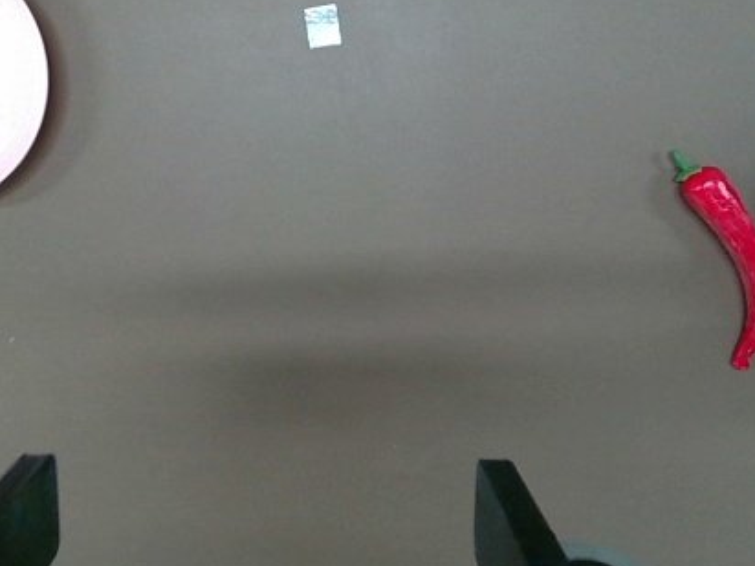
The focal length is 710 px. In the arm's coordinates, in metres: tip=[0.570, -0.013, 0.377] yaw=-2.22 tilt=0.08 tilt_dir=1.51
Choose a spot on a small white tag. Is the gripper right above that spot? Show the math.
Small white tag: pixel (321, 21)
Going straight down, the gripper lands at: (332, 219)
Gap right in the image ≈ -0.005 m
Gap up in the image ≈ 0.149 m
Image right, in the arm's axes = (cos(yaw), sin(yaw)) = (cos(-2.22), sin(-2.22)) = (-0.605, -0.797)
Image up, in the arm's axes = (-sin(yaw), cos(yaw)) = (0.797, -0.605)
Move = gap right × image right + gap up × image up = -0.005 × (-0.605, -0.797) + 0.149 × (0.797, -0.605) = (0.122, -0.086) m
Target = tip + move = (0.570, -0.013) + (0.122, -0.086) = (0.692, -0.099) m
Distance to move = √(0.122² + (-0.086)²) = 0.149 m
Lined up (within 0.02 m)? 0.149 ≥ 0.02, so no
